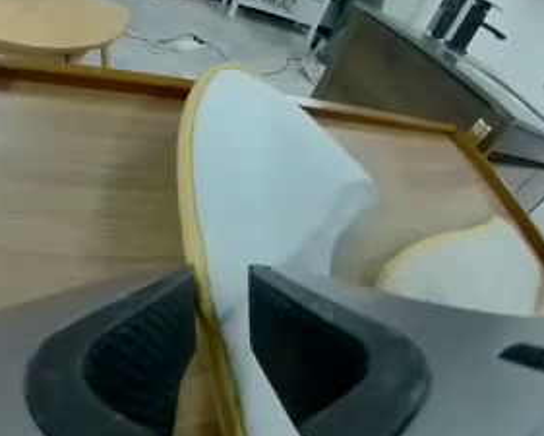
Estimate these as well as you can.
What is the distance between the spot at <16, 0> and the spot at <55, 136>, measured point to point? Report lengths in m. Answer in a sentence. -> The distance from the spot at <16, 0> to the spot at <55, 136> is 0.908 metres.
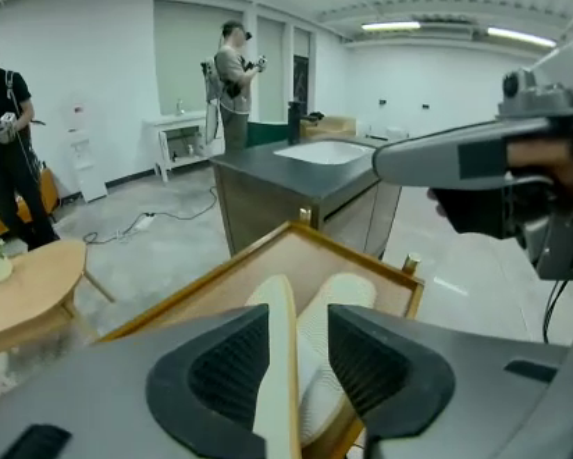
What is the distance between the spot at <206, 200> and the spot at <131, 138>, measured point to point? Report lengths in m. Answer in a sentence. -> The distance from the spot at <206, 200> to the spot at <131, 138> is 1.549 metres.
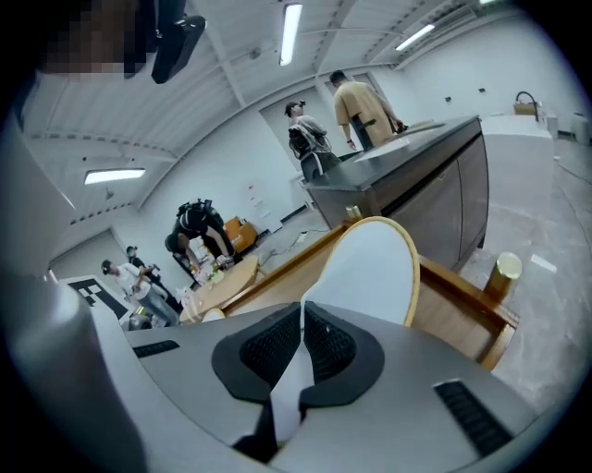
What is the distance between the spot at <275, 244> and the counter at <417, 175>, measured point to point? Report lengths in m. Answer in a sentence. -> The distance from the spot at <275, 244> to the counter at <417, 175> is 2.313 metres.
